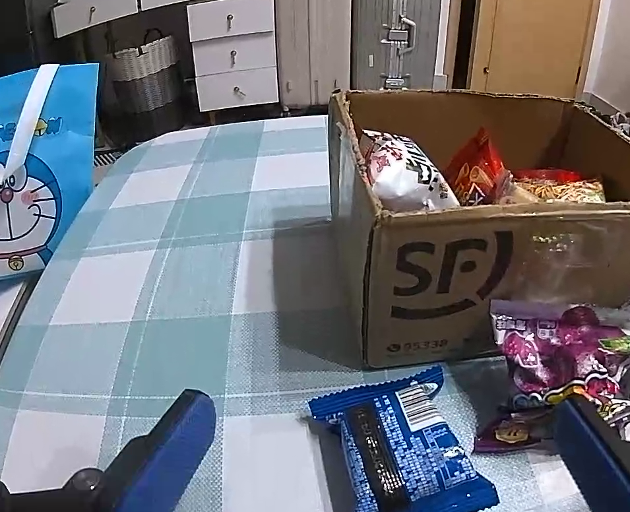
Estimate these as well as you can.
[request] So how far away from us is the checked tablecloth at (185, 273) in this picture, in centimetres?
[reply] About 37.7 centimetres.
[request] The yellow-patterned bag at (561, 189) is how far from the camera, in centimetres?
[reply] Its depth is about 29.3 centimetres.
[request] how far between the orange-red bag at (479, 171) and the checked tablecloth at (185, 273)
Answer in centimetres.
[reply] 28.4 centimetres
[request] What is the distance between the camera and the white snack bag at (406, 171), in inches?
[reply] Maybe 10.0 inches.
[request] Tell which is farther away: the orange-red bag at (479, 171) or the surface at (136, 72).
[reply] The surface at (136, 72) is farther.
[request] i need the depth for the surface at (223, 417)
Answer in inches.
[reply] 10.2 inches or so.
